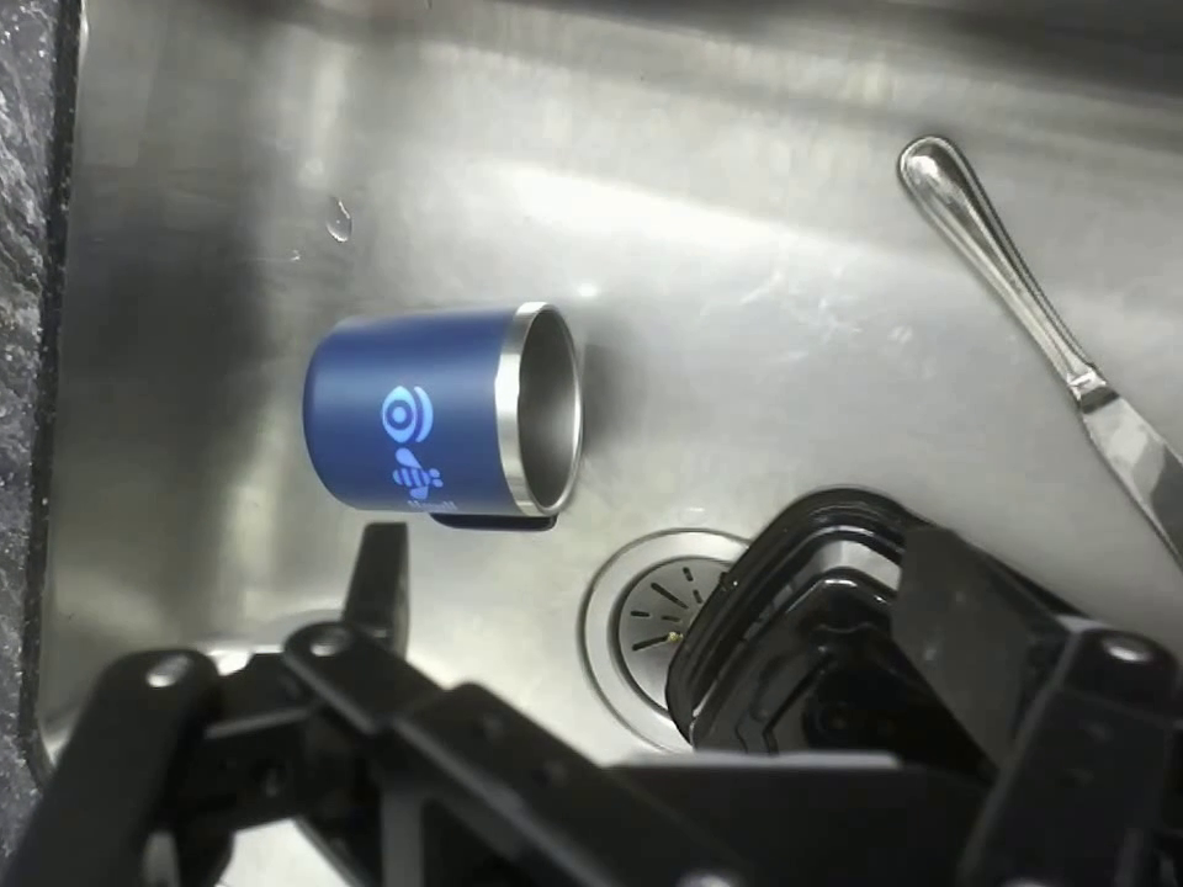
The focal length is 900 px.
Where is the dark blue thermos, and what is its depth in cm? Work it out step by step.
Location: (444, 414)
Opposite edges: (302, 416), (582, 416)
Apparent size = 582 - 302 = 280 px
True size ≈ 12.8 cm
Distance from the camera = focal length × true size / apparent size = 900 × 12.8 / 280 = 41.1 cm
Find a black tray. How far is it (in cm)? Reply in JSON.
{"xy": [813, 672], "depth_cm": 36.9}
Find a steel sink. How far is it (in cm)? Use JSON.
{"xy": [752, 307], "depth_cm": 39.4}
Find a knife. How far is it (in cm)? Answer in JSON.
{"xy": [1029, 288], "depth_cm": 34.4}
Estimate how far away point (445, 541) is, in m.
0.489
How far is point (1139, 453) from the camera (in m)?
0.341
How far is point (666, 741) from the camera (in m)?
0.451
